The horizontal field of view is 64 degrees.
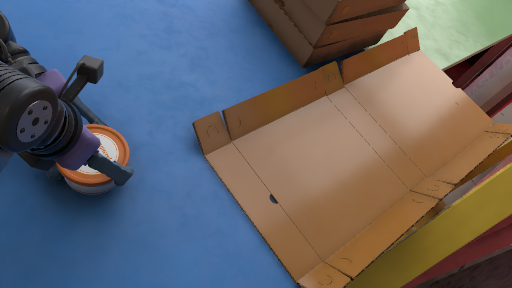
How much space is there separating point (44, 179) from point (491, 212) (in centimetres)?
73.7

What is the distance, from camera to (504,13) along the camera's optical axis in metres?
1.354

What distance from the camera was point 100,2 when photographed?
2.663ft

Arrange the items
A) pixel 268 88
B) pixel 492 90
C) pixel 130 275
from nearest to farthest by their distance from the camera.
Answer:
pixel 130 275 < pixel 268 88 < pixel 492 90

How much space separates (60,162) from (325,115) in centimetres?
51.9

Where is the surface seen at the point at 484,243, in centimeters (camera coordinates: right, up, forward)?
(50.7, -22.1, 91.6)

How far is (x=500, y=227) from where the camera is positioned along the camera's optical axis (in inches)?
33.91

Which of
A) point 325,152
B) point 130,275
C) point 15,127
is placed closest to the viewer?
point 15,127

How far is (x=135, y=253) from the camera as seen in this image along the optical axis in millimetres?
575

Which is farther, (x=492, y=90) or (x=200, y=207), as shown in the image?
(x=492, y=90)

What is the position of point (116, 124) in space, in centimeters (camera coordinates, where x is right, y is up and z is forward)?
(-22.8, 3.2, 67.6)

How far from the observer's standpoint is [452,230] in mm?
758

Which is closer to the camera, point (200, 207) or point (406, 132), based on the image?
point (200, 207)

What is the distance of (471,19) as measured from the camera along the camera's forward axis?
49.78 inches

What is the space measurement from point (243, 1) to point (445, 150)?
55.4cm

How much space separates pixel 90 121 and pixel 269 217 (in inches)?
12.43

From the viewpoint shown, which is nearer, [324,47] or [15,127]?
[15,127]

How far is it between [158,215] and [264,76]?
0.369 meters

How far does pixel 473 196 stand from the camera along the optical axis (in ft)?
2.442

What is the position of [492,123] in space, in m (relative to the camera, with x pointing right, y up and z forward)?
(0.560, 0.049, 0.978)

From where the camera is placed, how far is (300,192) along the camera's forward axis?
70.8cm

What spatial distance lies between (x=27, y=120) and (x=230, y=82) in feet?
1.568

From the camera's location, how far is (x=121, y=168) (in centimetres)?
54.7
